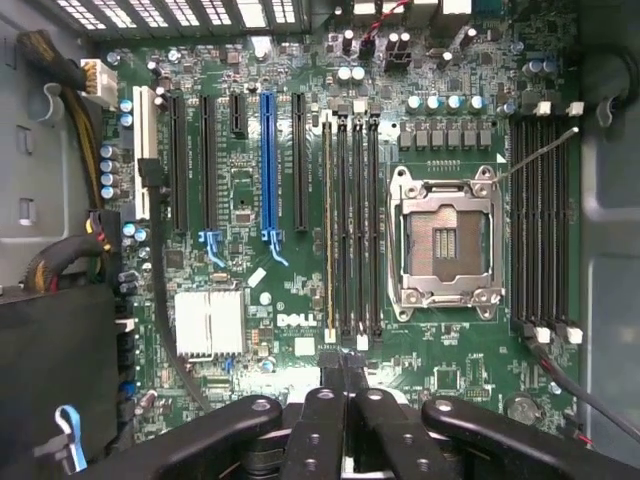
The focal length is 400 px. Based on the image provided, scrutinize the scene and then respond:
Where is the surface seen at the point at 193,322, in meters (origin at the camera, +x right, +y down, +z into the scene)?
(-0.084, 0.052, 0.262)

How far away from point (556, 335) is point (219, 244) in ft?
0.784

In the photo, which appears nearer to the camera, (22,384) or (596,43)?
(22,384)

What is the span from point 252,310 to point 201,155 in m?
0.111

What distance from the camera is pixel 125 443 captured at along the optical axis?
26.7cm

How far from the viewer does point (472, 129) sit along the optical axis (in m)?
0.263

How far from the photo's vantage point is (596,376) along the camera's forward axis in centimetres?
25.4

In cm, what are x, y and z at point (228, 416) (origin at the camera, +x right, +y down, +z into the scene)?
(-2.2, 4.1, 9.4)

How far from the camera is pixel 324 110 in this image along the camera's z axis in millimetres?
264

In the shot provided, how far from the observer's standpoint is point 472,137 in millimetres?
257

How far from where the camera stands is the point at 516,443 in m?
0.084

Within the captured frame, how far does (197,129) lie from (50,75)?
86 mm

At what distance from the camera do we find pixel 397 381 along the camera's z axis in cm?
26.9

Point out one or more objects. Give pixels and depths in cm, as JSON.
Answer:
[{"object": "empty socket", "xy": [444, 240], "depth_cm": 26.4}]

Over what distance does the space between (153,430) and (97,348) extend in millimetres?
85

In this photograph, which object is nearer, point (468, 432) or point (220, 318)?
point (468, 432)

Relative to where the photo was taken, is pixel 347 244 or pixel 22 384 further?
pixel 347 244

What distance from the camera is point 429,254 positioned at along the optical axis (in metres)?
0.263
